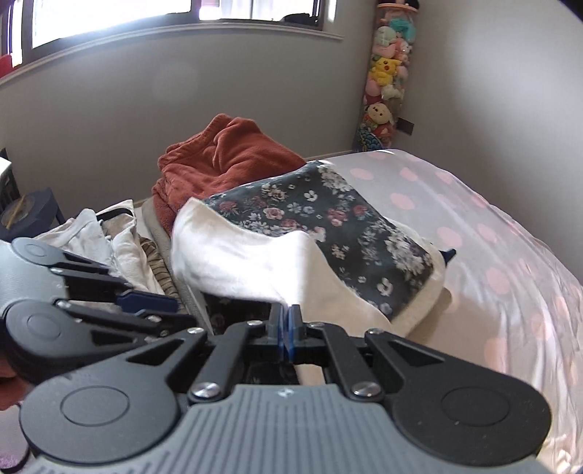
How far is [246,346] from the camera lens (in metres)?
0.085

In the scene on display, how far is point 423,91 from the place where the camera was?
4.680 ft

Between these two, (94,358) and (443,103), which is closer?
(94,358)

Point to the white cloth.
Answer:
[248,265]

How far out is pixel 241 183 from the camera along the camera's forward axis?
394mm

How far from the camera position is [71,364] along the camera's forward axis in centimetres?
7.9

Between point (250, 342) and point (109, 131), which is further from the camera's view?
point (109, 131)

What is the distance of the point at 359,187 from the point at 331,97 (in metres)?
1.187

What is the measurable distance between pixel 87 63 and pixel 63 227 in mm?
972

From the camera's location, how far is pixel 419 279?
0.301 meters

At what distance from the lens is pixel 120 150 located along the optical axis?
106.9 cm

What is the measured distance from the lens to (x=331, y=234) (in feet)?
1.019

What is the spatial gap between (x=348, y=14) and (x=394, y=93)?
61.2 cm

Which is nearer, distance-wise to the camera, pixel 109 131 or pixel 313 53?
pixel 109 131

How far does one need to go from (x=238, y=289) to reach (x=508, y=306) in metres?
0.523

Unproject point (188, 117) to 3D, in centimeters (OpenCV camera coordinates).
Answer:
(-48.0, -63.0, 117.6)

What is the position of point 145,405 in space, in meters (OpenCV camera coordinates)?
(-0.030, 0.034, 0.046)

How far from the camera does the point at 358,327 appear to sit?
0.239m
